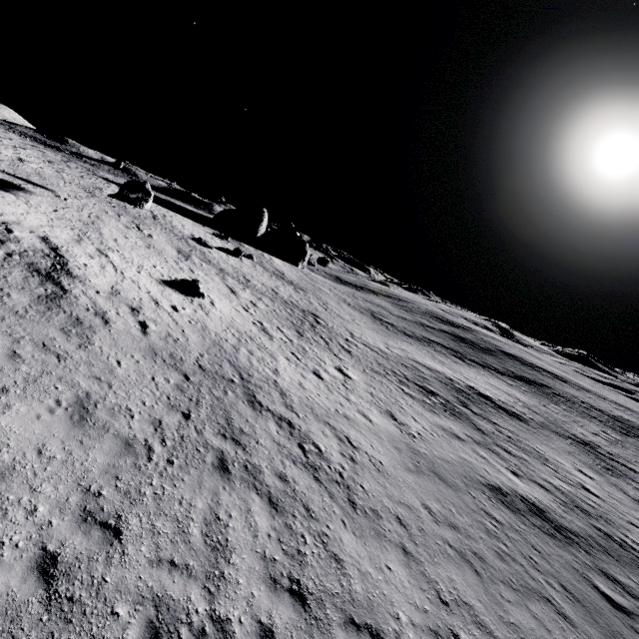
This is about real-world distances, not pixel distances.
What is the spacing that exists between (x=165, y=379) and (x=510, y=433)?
81.9 ft

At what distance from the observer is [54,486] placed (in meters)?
6.52

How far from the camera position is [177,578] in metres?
6.16

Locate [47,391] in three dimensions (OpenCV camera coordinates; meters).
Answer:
(-7.13, 1.90, 8.37)

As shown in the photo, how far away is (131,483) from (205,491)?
5.69 feet

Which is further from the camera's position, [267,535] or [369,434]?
[369,434]

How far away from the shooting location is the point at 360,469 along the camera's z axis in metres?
12.2

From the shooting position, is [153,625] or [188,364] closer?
[153,625]

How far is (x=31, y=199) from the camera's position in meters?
19.7

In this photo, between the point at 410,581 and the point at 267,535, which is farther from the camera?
the point at 410,581

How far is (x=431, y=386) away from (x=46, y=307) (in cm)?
2667

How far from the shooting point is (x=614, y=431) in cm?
3666

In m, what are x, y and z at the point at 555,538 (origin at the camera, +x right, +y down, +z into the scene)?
(10.02, 9.30, 13.55)

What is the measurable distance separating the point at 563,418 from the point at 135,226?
47.0m

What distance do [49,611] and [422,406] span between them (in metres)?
21.0

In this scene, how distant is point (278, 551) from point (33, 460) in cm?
574

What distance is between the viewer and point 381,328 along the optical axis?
151 feet

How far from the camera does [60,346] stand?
10031 mm

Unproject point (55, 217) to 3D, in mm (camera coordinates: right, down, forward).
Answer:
(-15898, -6161, 19234)

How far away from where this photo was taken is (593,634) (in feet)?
31.4

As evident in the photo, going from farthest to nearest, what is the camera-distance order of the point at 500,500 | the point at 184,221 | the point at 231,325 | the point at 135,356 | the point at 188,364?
1. the point at 184,221
2. the point at 231,325
3. the point at 500,500
4. the point at 188,364
5. the point at 135,356

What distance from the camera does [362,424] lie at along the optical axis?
1584cm

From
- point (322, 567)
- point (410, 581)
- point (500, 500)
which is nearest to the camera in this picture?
point (322, 567)
